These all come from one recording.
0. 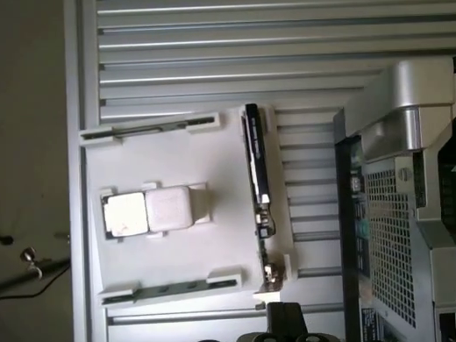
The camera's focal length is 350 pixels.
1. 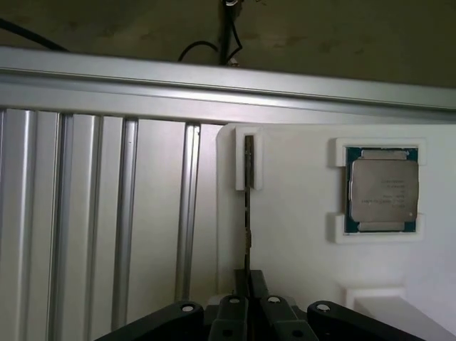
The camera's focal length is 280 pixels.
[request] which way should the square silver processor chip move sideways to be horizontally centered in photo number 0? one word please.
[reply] Right
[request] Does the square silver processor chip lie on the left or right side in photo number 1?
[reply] Right
